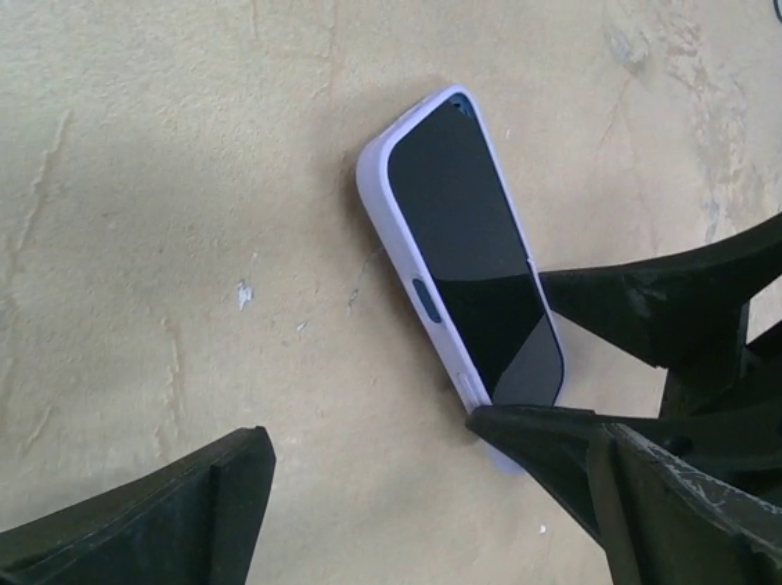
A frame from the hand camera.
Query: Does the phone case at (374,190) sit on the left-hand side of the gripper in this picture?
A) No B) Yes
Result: B)
